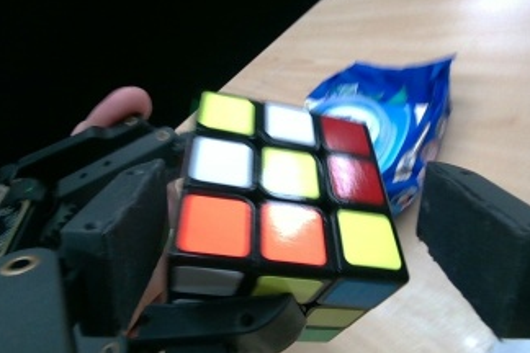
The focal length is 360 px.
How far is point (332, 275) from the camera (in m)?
0.084
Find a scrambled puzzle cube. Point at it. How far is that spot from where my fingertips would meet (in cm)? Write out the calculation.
Where the fingertips would meet: pixel (292, 180), depth ≈ 11.2 cm
Scrambled puzzle cube: pixel (285, 229), depth ≈ 8.9 cm
Forward = object depth - fingertip depth = 8.9 - 11.2 = -2.3 cm
Right of the fingertips ≈ -0.3 cm
Down from the fingertips ≈ 1.1 cm
Straight-line distance = √(forward² + right² + down²) = √((-2.3)² + (-0.3)² + 1.1²) = 2.6 cm
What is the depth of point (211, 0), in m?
1.085
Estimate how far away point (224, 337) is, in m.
0.084
